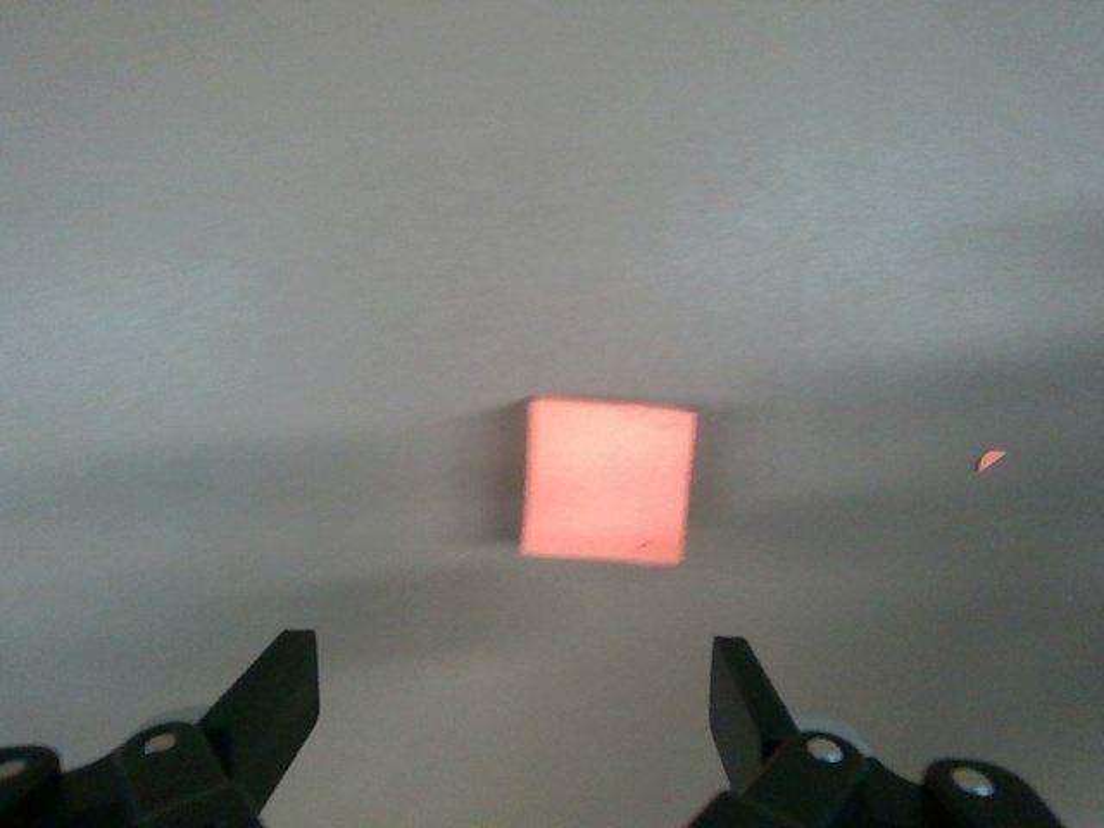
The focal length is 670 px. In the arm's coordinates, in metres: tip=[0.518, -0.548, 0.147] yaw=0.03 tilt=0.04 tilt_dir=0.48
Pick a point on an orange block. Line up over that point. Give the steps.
Orange block: at (608, 464)
Spot straight below the gripper: (523, 554)
Offset right in the image ≈ 0.034 m
Offset up in the image ≈ 0.038 m
Image right, in the arm's axes = (cos(yaw), sin(yaw)) = (cos(0.03), sin(0.03)) = (1.000, 0.030)
Image up, in the arm's axes = (-sin(yaw), cos(yaw)) = (-0.030, 1.000)
Move = offset right × image right + offset up × image up = 0.034 × (1.000, 0.030) + 0.038 × (-0.030, 1.000) = (0.033, 0.039) m
New position = tip + move = (0.518, -0.548) + (0.033, 0.039) = (0.551, -0.509) m
Length of the move = √(0.033² + 0.039²) = 0.051 m
Lined up before moving (within 0.02 m)? 0.051 ≥ 0.02, so no
